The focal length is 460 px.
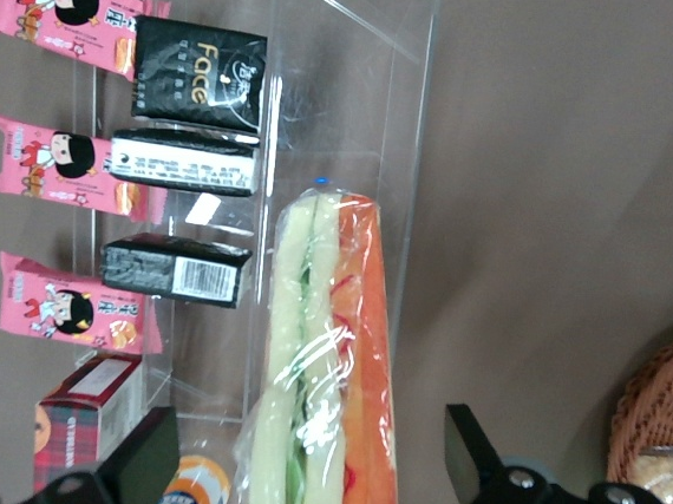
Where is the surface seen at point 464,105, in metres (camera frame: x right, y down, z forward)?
(0.102, -0.117, 0.360)

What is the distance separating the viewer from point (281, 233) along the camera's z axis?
207mm

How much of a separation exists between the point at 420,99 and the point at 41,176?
27.9 centimetres

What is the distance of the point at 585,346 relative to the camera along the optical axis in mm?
393

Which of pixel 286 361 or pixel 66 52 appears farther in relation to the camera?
pixel 66 52

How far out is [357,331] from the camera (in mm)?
176

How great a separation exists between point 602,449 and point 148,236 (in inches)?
16.84

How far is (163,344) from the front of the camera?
1.228ft

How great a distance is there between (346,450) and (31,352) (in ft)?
1.213

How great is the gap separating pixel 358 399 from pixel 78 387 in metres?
0.237

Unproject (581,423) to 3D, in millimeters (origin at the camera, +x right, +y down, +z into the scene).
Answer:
(223, 156, 406)

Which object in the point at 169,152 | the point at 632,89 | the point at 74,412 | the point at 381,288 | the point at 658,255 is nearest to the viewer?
the point at 381,288

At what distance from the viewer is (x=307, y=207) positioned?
0.209 metres

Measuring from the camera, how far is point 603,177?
0.367m

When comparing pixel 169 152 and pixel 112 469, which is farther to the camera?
pixel 169 152

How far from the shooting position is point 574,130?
0.361m

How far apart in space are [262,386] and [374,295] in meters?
0.057

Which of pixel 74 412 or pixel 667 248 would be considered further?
pixel 667 248

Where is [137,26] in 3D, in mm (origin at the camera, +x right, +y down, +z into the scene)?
(-106, -120, 242)

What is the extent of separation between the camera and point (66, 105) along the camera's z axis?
1.195 ft

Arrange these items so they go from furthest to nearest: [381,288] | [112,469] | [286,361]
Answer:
[381,288] → [286,361] → [112,469]

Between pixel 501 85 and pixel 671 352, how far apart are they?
0.867 feet

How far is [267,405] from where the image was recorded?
0.166 m
